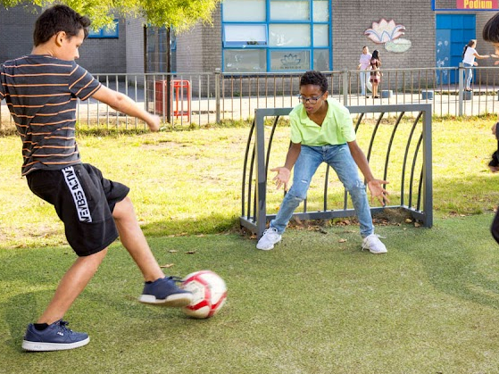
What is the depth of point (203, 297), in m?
4.523
